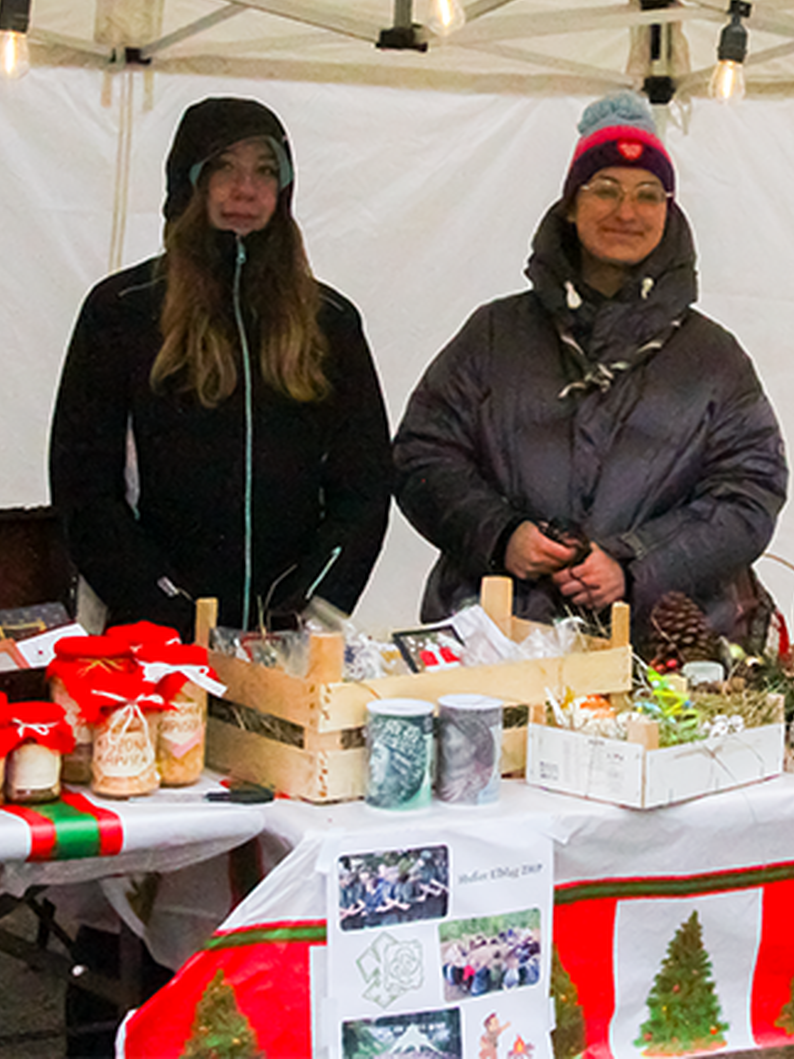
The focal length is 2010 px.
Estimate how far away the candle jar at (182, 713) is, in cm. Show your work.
Endpoints: (172, 641), (192, 784)
Physical span ≈ 19.8 cm
Span in the image = √((192 - 172)² + (784 - 641)²) = 144 px
Depth = focal length × physical span / span in the image = 2010 × 19.8 / 144 = 276.4 cm
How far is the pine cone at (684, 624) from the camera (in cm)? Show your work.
Endpoints: (646, 640), (720, 640)
Physical span ≈ 12.0 cm
Span in the image = 720 - 646 = 74 px
Depth = focal length × physical span / span in the image = 2010 × 12.0 / 74 = 325.9 cm
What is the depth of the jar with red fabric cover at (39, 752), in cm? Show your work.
Endpoints: (42, 702), (38, 802)
Physical span ≈ 13.1 cm
Span in the image = √((42 - 38)² + (802 - 702)²) = 100 px
Depth = focal length × physical span / span in the image = 2010 × 13.1 / 100 = 263.3 cm
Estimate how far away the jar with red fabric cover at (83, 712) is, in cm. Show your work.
Endpoints: (123, 644), (62, 780)
Physical span ≈ 20.3 cm
Span in the image = √((123 - 62)² + (780 - 644)²) = 149 px
Depth = focal length × physical span / span in the image = 2010 × 20.3 / 149 = 273.8 cm
